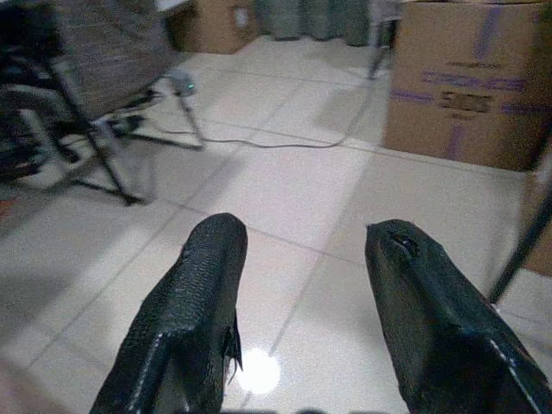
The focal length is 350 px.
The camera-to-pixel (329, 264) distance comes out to 40.2 inches.
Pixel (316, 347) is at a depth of 34.2 inches.
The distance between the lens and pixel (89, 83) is 38.6 inches.
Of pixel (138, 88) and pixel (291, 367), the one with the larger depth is pixel (138, 88).
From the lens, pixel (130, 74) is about 42.1 inches away.
